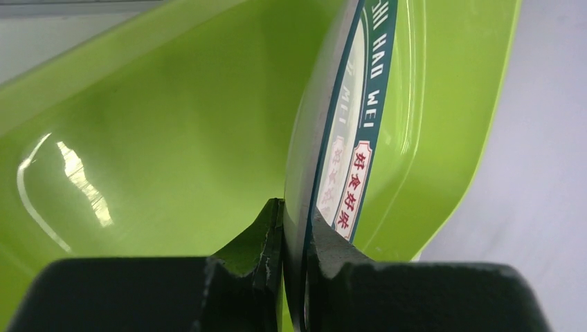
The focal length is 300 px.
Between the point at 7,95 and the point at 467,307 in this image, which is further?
the point at 7,95

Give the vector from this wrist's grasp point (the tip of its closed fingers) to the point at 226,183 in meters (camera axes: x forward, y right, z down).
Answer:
(0.068, -0.050, -0.008)

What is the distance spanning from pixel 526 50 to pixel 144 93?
1.468ft

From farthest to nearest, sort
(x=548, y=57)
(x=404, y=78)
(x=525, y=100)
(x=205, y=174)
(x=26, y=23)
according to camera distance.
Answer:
1. (x=525, y=100)
2. (x=548, y=57)
3. (x=404, y=78)
4. (x=205, y=174)
5. (x=26, y=23)

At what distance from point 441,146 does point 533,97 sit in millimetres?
182

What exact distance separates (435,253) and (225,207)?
1.719 feet

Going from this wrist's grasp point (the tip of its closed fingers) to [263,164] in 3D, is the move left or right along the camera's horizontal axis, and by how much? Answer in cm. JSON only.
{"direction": "left", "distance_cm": 2.5}

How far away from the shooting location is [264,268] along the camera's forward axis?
0.222 feet

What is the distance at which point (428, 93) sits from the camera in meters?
0.30

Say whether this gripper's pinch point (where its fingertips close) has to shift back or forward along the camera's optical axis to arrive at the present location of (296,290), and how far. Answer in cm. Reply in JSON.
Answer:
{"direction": "back", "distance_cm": 5.7}

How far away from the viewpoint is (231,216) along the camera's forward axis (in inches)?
9.17

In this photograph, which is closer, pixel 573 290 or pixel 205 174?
pixel 205 174

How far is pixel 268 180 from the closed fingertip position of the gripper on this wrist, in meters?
0.10

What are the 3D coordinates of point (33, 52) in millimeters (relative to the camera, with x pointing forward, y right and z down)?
(125, -112, -49)

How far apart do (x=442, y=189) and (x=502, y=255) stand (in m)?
0.28

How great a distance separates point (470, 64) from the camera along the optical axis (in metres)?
0.26

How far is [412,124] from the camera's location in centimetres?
32.7

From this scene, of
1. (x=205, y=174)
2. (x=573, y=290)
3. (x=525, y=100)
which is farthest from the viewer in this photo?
(x=573, y=290)

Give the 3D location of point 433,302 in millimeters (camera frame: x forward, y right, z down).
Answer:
(30, 14, 14)

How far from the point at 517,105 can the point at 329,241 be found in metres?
0.44

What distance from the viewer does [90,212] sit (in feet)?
0.54

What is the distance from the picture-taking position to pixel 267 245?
3.40 inches

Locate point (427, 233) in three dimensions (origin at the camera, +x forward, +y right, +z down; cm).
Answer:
(31.7, 13.8, 6.8)

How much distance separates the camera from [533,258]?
46.5 cm

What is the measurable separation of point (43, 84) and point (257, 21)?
0.12 m

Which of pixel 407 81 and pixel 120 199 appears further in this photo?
pixel 407 81

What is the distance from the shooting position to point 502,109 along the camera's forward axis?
16.58 inches
